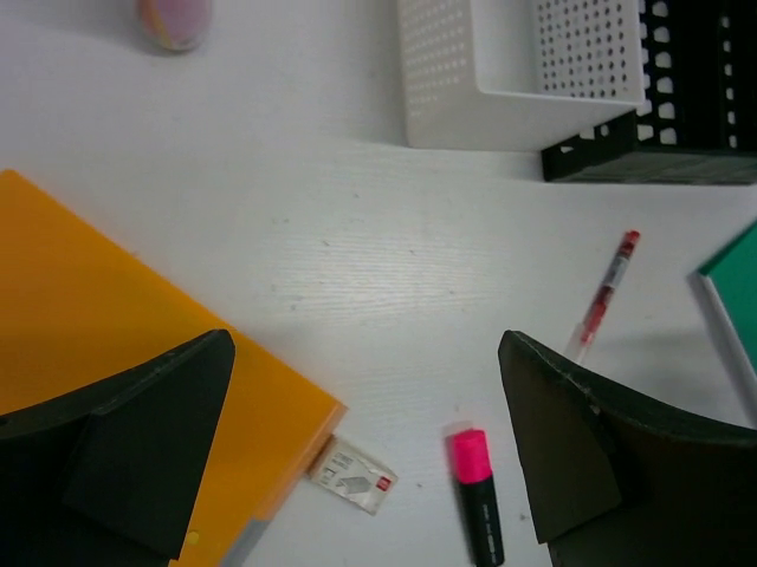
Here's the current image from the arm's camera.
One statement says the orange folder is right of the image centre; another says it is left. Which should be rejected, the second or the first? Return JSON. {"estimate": "the first"}
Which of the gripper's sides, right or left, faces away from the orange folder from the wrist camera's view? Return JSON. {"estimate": "right"}
